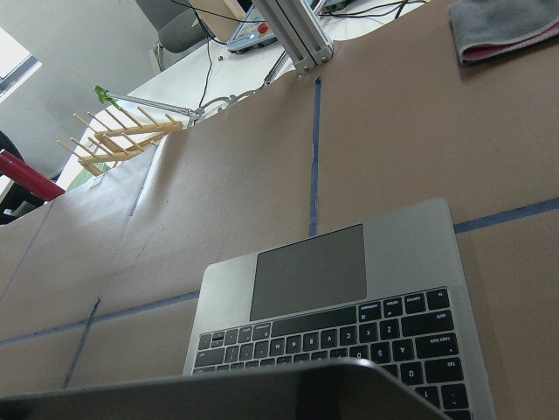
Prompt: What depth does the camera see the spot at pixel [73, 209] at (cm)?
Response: about 95.5 cm

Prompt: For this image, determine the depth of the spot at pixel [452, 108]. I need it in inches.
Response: about 17.9 in

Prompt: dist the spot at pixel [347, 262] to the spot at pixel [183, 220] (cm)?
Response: about 32.8 cm

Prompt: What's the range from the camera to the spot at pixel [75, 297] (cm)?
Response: about 70.6 cm

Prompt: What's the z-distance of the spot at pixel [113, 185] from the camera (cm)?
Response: about 89.8 cm

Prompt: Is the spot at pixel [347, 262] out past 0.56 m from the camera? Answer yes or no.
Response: no

